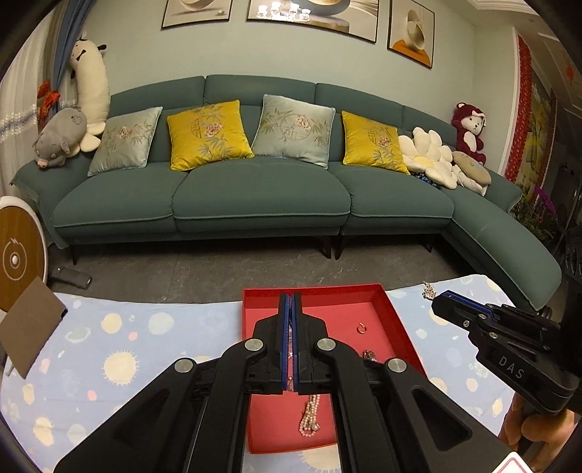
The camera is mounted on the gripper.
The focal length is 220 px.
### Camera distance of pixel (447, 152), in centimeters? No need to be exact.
139 centimeters or so.

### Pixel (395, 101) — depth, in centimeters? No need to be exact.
That's 139 centimeters.

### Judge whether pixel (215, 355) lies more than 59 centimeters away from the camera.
No.

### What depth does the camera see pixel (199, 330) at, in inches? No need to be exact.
12 inches or so.

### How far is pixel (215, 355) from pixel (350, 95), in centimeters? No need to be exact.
Roughly 159 centimeters.

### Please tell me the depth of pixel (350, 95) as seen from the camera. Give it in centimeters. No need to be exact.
124 centimeters from the camera.

